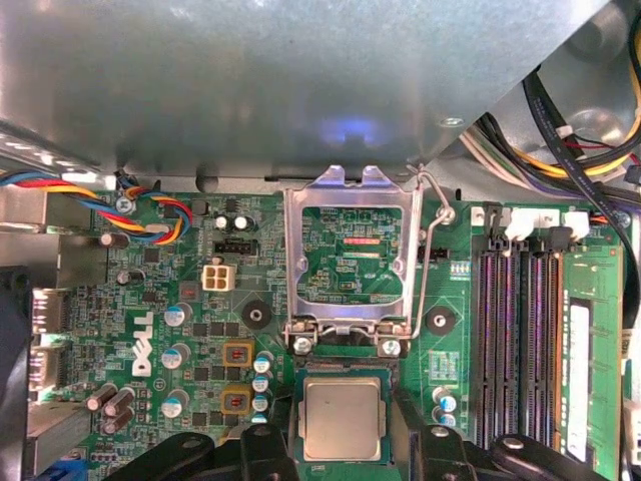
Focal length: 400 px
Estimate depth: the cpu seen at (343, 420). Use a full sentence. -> The estimated depth of the cpu seen at (343, 420) from the camera is 15.3 cm.
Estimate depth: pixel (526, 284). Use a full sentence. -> The estimated depth of pixel (526, 284) from the camera is 16.0 cm.
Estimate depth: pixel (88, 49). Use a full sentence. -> The estimated depth of pixel (88, 49) from the camera is 6.8 cm.
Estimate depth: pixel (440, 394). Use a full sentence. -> The estimated depth of pixel (440, 394) from the camera is 16.2 cm.
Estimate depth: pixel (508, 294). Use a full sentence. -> The estimated depth of pixel (508, 294) from the camera is 16.0 cm.
